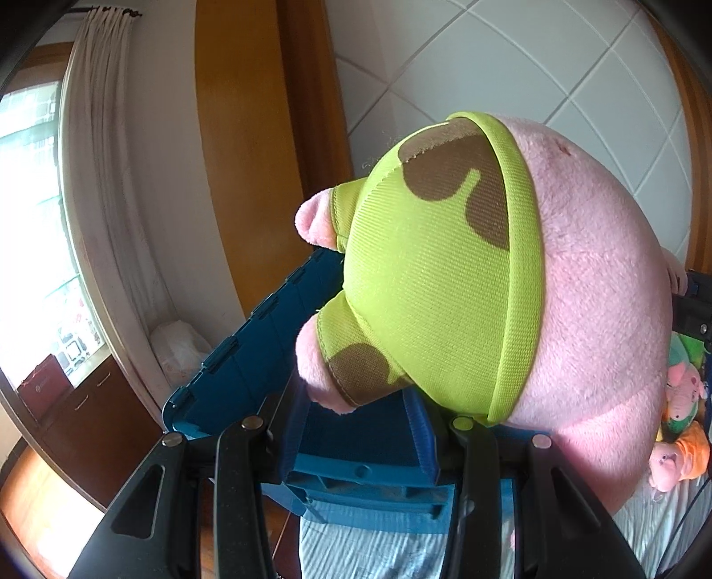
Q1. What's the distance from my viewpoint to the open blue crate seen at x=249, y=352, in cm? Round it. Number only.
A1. 34

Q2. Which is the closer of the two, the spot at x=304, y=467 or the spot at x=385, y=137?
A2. spot at x=304, y=467

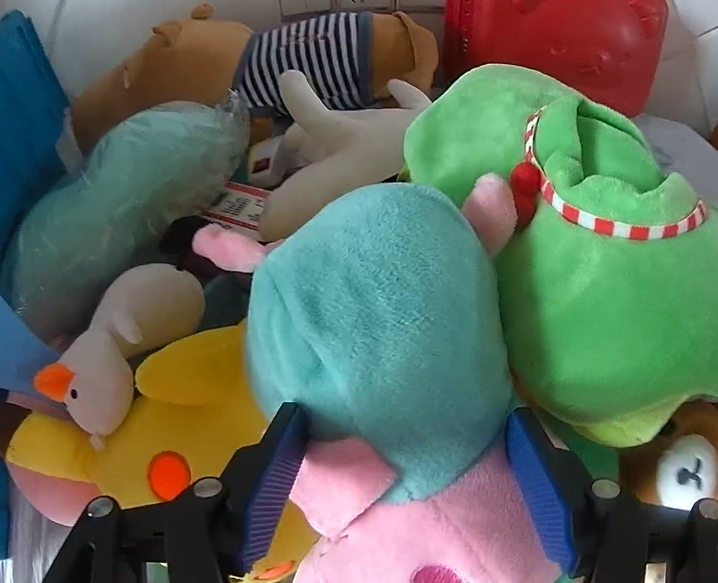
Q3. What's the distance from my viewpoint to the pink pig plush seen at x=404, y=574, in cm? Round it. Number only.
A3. 10

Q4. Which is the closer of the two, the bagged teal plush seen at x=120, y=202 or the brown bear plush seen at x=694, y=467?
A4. brown bear plush

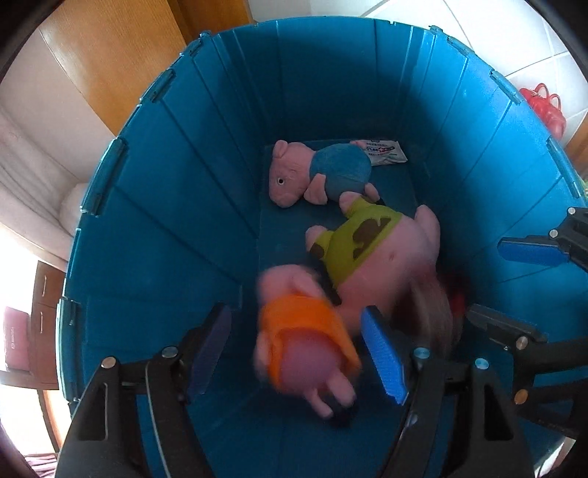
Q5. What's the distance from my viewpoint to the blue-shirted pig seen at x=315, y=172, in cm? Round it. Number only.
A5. 37

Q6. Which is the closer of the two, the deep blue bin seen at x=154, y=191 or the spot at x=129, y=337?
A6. spot at x=129, y=337

